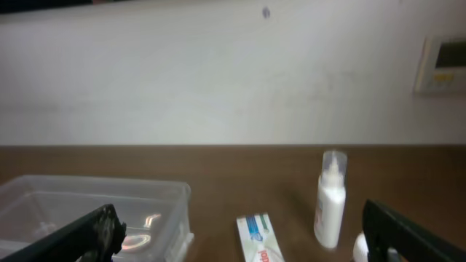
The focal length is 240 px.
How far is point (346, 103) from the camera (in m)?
0.591
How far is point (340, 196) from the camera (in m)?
0.310
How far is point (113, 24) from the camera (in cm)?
60.3
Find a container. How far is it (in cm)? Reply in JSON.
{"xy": [46, 201], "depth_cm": 41.2}
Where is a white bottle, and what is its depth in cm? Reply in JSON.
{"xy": [332, 191], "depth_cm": 31.2}
